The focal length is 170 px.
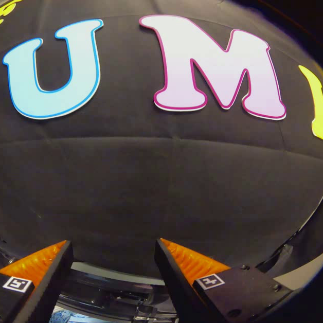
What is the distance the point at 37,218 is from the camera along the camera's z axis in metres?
0.486

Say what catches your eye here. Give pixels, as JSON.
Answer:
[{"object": "open washing machine", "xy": [110, 287]}]

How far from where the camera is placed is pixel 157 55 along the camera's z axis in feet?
0.990

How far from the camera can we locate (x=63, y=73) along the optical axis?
0.991 ft

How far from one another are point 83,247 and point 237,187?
619 millimetres

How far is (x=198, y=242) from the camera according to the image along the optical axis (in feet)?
1.687

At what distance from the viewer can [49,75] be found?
0.299 m

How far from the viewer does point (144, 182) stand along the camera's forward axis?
0.419 metres

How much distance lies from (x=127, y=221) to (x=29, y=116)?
45.8 cm

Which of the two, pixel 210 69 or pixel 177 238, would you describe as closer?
pixel 210 69

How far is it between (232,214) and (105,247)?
0.480 metres

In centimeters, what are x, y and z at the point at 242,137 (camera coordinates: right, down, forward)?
(19.9, -6.9, 37.1)

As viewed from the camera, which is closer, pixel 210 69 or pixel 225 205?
pixel 210 69

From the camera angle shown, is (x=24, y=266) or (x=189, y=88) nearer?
(x=24, y=266)

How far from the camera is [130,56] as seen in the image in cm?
30.0

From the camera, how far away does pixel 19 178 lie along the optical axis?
1.350 feet

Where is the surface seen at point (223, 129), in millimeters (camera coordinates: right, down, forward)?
(146, -85, 366)

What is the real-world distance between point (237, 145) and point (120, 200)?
349 mm
